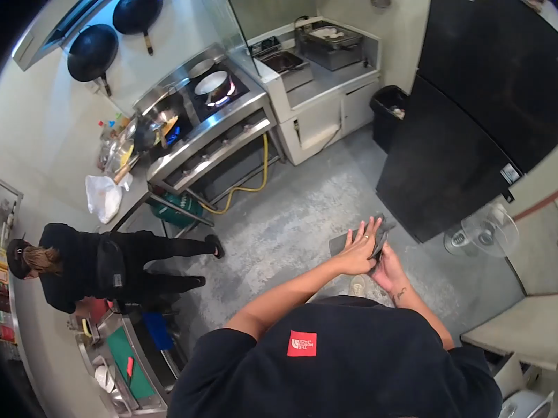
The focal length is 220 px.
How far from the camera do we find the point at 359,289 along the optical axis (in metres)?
1.188

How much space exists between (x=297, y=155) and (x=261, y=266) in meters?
0.854

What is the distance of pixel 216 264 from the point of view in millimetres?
1594

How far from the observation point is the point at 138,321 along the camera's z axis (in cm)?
106.5

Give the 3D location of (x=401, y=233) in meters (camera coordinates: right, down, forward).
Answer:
(0.837, 0.170, 1.289)

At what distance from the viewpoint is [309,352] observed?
7.46 inches

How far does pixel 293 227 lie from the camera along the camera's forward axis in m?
1.549

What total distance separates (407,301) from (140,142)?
4.521 feet

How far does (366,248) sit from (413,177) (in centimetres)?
112.9

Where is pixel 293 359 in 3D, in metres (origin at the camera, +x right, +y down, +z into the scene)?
(0.012, 0.155, 0.181)

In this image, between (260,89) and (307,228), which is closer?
(260,89)

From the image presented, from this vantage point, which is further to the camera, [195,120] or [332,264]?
[195,120]

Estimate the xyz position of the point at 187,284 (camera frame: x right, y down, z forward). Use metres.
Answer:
(-0.795, 0.641, 1.640)

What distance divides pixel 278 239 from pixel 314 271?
1.167m

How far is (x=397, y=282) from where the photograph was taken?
0.387 metres

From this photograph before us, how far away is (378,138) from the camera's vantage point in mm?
1438

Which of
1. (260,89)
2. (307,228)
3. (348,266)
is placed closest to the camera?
(348,266)

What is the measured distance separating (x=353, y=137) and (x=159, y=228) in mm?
1882

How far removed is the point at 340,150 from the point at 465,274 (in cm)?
143.1

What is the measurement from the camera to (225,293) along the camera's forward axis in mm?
1500

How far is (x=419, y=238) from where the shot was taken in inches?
48.63

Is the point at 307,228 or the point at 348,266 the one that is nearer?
the point at 348,266

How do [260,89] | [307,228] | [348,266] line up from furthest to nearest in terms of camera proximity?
[307,228], [260,89], [348,266]
